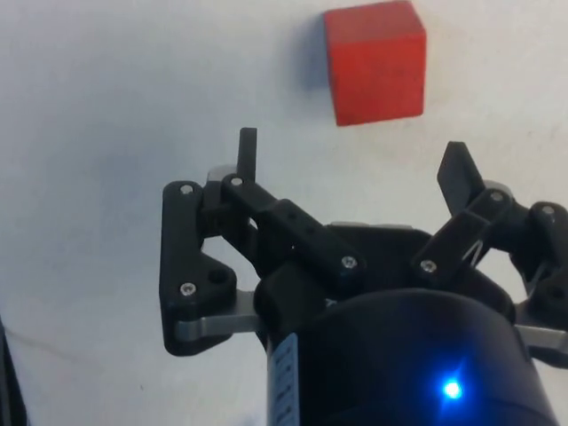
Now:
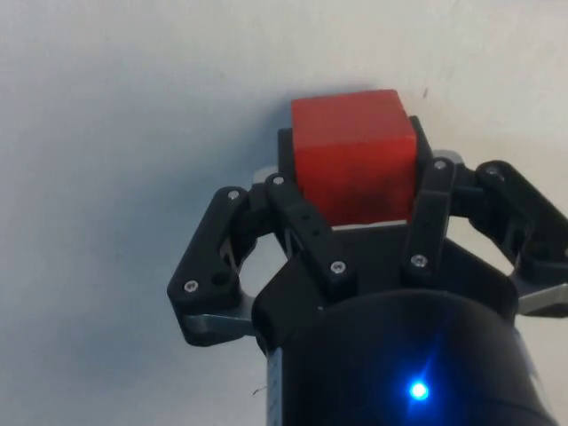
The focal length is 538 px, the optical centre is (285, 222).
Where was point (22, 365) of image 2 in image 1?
[67, 242]
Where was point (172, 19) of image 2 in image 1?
out of view
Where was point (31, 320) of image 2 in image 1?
[78, 200]
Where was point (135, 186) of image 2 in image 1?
[175, 75]
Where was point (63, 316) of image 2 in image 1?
[106, 196]
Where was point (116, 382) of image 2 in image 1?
[149, 261]
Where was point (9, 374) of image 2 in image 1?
[55, 251]
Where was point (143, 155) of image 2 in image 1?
[184, 46]
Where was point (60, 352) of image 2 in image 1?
[102, 231]
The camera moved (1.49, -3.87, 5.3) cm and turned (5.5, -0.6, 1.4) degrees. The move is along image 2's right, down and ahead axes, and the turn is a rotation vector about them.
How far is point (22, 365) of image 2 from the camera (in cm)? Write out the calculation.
In image 1: (67, 242)
Lens distortion: small
Corrected for the turn = (67, 242) rotated by (-5.5, 0.6, -1.4) degrees = (73, 299)
Parallax in y = 299 - 365 = -66 px
Pixels from centre = 299 - 222 = 77 px
Depth = (focal length · move down - pixels from centre · move ahead) / parallax = (538 · (-3.87) - 77 · 5.3) / (-66) = (-2082.06 - 408.1) / (-66) = -2490.16 / (-66) = 37.7 cm
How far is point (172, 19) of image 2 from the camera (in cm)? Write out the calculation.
In image 1: out of view, so can't triangulate
Depth ≈ 25.0 cm
